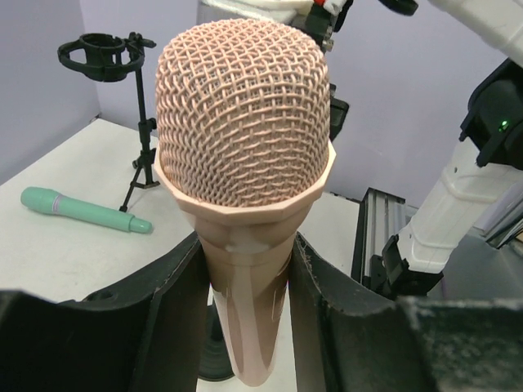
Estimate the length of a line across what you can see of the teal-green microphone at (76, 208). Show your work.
Actual size ≈ 23.7 cm
Endpoints: (20, 196), (151, 224)
Size in the image = √((151 − 20)² + (224 − 196)²) = 134 px
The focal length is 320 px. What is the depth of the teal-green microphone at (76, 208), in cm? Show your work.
Distance from the camera = focal length × actual size ÷ size in the image = 320 × 23.7 ÷ 134 = 56.6 cm
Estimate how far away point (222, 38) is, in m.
0.073
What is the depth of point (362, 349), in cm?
4.7
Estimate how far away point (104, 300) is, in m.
0.069
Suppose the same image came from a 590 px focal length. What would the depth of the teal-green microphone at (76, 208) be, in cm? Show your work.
Distance from the camera = focal length × actual size ÷ size in the image = 590 × 23.7 ÷ 134 = 104.4 cm
